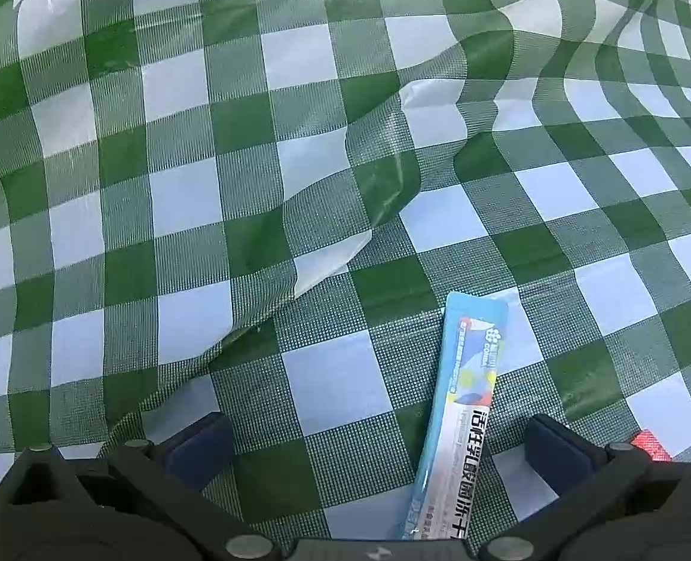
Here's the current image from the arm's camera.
Tell me the distance from the camera to the point at 59,103. -> 17.0 cm
In this picture, how far from the camera is the point at 639,422? -> 13.3 cm
What's the camera's distance to the point at 250,459? -> 14.2 cm
